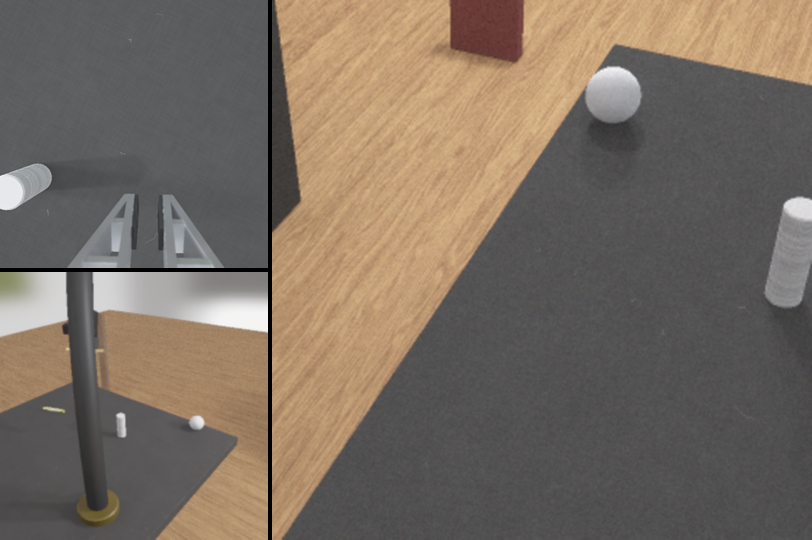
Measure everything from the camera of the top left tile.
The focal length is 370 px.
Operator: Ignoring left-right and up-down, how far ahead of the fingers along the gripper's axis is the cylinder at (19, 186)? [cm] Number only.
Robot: 9.2
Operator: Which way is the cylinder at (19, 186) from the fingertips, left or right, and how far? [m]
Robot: left: 0.086
